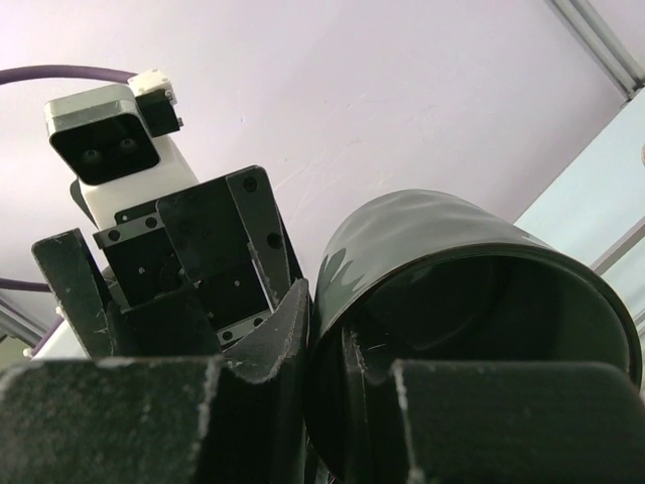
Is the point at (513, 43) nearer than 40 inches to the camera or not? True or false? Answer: True.
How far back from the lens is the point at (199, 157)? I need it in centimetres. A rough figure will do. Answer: 67 centimetres.
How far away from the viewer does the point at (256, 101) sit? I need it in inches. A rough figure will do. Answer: Around 26 inches.
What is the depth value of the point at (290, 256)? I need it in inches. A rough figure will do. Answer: The camera is 9 inches from the point at (290, 256).
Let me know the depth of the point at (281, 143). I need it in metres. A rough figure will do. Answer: It's 0.67 metres away.
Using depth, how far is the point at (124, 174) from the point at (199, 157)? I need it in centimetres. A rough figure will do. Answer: Around 47 centimetres, point to point.
